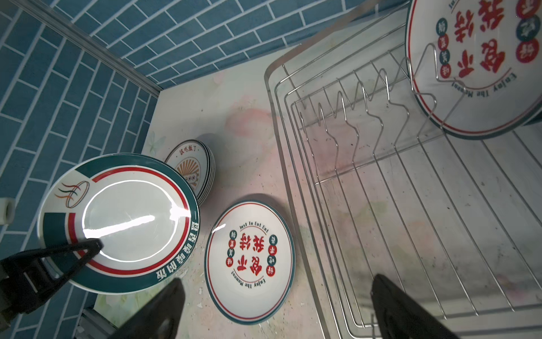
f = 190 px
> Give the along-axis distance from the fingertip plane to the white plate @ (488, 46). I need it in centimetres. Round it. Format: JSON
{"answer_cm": 17}
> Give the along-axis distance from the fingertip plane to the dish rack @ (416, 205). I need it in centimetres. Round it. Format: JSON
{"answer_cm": 17}
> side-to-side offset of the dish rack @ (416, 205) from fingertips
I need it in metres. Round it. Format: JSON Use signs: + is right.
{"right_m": 0.21}
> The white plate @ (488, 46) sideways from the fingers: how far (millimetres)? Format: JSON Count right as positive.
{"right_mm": 222}
